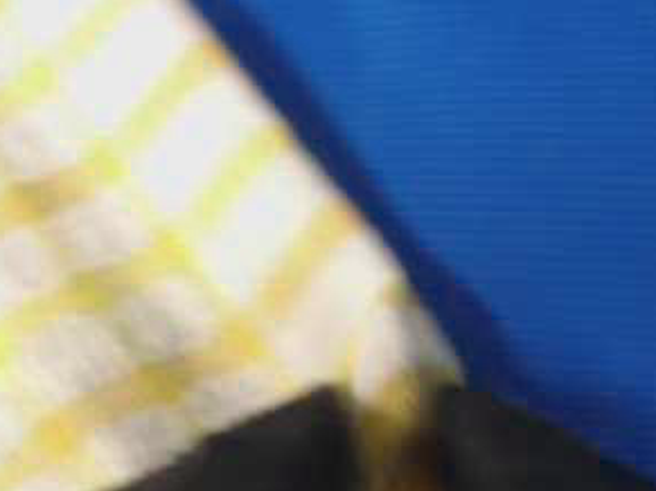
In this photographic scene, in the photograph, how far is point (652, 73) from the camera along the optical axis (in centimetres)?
18.2

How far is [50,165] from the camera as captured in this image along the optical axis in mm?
183

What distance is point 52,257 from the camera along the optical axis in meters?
0.175

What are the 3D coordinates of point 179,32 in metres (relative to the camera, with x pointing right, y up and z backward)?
(-0.018, 0.026, -0.186)

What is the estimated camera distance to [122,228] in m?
0.178

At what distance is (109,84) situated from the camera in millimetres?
187

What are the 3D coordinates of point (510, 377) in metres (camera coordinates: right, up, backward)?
(0.022, -0.016, -0.174)

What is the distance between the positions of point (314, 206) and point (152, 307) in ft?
0.073

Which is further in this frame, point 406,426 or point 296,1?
point 296,1

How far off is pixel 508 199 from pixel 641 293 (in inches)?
0.80

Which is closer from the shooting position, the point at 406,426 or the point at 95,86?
the point at 406,426

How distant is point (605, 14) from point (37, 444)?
0.087 m

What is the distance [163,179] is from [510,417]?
6.2 cm

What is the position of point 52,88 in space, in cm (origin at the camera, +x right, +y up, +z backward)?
(-3.5, 2.0, -18.9)

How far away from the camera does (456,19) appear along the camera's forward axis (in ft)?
0.624

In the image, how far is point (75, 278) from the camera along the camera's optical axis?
17.3 centimetres

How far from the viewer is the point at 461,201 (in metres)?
0.182

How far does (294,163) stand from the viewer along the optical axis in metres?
0.174

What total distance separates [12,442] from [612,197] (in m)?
0.077

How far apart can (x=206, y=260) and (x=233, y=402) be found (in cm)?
1.8
